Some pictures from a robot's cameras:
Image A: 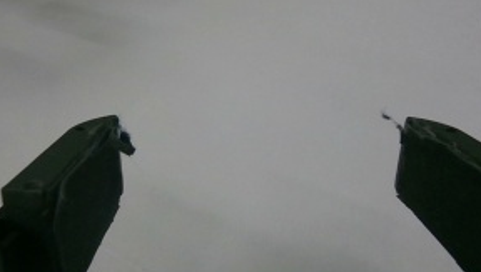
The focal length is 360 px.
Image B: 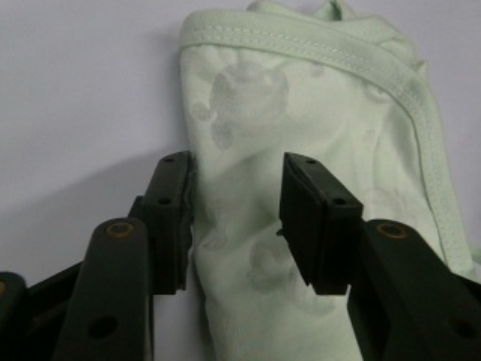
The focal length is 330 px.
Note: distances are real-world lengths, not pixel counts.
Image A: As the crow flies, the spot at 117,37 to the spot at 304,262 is 22.9 centimetres.
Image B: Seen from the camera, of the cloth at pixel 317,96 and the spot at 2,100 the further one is the cloth at pixel 317,96.
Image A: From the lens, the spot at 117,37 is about 29.3 centimetres away.
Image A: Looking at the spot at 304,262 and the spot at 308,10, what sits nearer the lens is the spot at 304,262.
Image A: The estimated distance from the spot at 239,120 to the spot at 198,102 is 3.3 centimetres.
